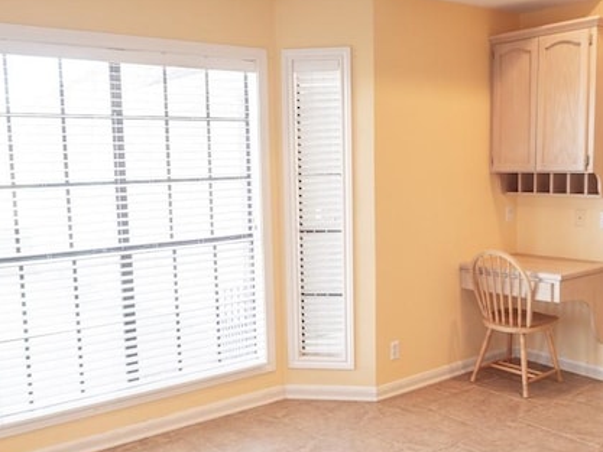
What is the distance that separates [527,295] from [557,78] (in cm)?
137

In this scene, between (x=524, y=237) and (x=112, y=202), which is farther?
(x=524, y=237)

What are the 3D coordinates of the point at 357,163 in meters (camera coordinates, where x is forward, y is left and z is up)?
(3.92, -0.34, 0.37)

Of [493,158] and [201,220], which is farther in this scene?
[493,158]

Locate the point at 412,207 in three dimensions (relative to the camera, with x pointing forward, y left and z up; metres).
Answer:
(4.11, -0.71, 0.12)

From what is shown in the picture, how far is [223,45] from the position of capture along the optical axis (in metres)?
3.71

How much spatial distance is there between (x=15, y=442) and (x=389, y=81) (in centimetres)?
281

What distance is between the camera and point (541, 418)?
369 centimetres

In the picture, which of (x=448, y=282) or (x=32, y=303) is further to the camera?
(x=448, y=282)

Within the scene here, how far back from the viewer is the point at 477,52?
4373mm

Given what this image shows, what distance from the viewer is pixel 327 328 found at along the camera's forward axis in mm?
4066

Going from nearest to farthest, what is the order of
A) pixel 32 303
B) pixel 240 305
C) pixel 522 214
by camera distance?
pixel 32 303
pixel 240 305
pixel 522 214

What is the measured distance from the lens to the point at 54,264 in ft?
10.7

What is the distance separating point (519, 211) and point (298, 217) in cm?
179

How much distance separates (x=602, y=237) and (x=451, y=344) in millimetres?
1219

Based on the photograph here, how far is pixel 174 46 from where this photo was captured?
3.54 meters

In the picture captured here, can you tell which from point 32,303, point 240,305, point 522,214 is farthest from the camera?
point 522,214

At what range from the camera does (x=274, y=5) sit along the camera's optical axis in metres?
3.89

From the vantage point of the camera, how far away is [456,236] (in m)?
4.38

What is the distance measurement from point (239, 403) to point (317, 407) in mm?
472

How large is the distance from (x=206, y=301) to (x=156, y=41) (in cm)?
145

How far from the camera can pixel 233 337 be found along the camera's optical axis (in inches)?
153

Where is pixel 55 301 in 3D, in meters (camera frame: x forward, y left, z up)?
(3.27, 1.22, -0.37)
